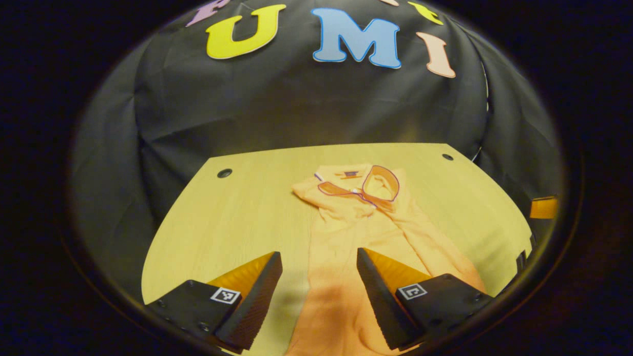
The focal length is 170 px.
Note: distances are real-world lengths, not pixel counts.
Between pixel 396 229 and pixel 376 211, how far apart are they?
0.063 metres

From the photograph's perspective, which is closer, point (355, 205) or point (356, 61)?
point (355, 205)

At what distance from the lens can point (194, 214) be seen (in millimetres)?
332

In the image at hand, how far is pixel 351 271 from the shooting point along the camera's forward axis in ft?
0.678

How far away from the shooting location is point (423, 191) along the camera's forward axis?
37.5 centimetres

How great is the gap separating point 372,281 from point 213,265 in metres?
0.287

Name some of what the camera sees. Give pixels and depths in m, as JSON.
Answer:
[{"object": "orange polo shirt", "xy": [347, 232], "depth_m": 0.274}, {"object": "wooden table", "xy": [234, 216], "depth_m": 0.333}]

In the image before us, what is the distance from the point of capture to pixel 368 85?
0.510m

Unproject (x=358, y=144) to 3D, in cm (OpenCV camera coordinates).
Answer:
(17.4, -15.8, 65.0)

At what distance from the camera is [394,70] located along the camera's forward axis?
465mm

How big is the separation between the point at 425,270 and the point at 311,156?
504 millimetres

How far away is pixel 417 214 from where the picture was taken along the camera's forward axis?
297 mm

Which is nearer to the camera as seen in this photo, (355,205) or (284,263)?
(284,263)

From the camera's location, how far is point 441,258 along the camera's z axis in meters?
0.196

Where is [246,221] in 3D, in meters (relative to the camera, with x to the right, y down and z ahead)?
(-0.151, 0.107, 0.322)

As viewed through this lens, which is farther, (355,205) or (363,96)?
(363,96)

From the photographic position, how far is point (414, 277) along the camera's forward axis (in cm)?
7.7

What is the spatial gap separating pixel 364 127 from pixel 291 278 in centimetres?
62.1
